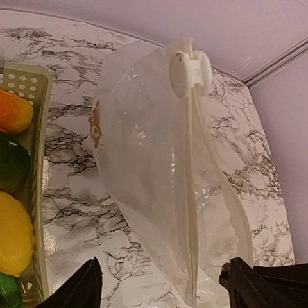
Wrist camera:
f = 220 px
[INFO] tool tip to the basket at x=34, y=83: 25.3cm
